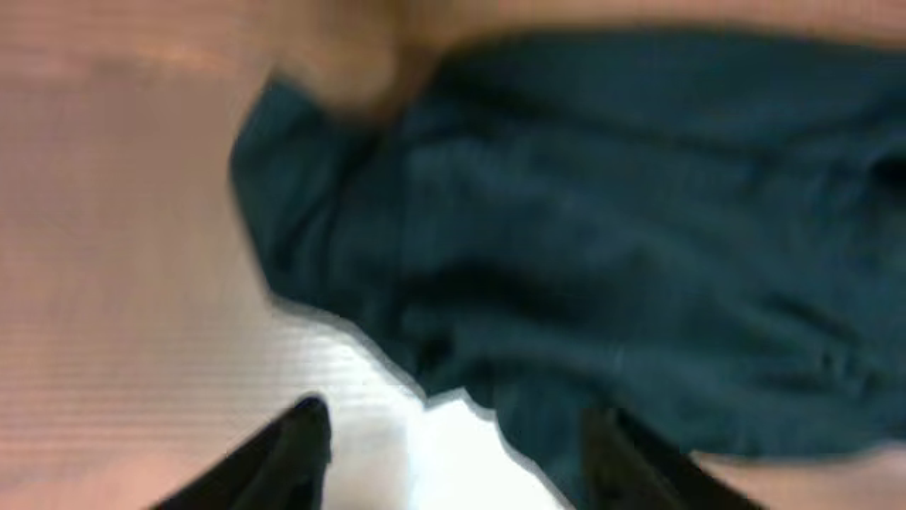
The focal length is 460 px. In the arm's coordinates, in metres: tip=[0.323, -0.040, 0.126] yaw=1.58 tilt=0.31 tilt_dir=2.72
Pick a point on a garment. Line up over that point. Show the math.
Garment: pixel (609, 235)
Spot straight below the gripper: (419, 283)
Gap right in the picture ≈ 0.087 m
Gap up in the picture ≈ 0.023 m
Picture right, in the arm's axes = (cos(yaw), sin(yaw)) = (cos(1.58), sin(1.58)) = (-0.009, 1.000)
Picture up, in the arm's axes = (-sin(yaw), cos(yaw)) = (-1.000, -0.009)
Move = gap right × picture right + gap up × picture up = 0.087 × (-0.009, 1.000) + 0.023 × (-1.000, -0.009) = (-0.024, 0.087) m
New position = tip + move = (0.323, -0.040) + (-0.024, 0.087) = (0.299, 0.047) m
Distance to move = √((-0.024)² + 0.087²) = 0.090 m
Lined up already (within 0.02 m)? 0.090 ≥ 0.02, so no
